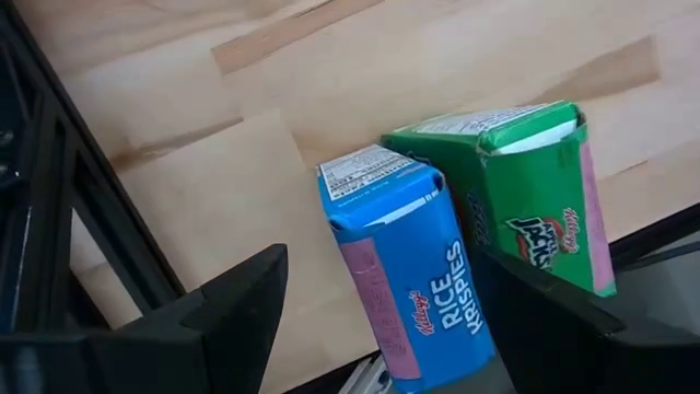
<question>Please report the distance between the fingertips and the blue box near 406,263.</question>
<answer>~7 mm.</answer>
